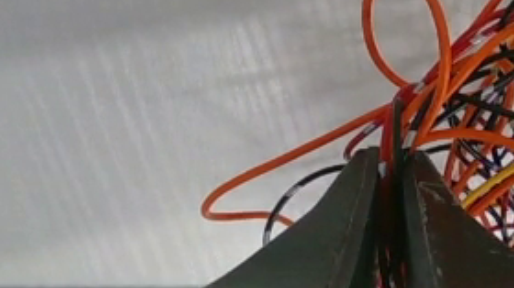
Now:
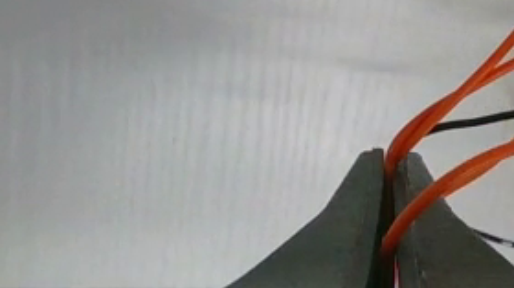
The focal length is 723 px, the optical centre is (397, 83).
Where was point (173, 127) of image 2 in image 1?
hidden
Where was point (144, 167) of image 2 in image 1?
hidden
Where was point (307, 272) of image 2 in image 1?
on the gripper
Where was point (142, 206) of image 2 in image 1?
out of view
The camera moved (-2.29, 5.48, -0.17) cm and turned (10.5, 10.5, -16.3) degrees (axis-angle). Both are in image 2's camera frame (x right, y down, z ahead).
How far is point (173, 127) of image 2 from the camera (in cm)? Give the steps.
Same point in image 1: hidden, so can't triangulate
Estimated depth ≈ 20.4 cm
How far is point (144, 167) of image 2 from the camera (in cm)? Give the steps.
Same point in image 1: hidden, so can't triangulate
Estimated depth ≈ 20.5 cm
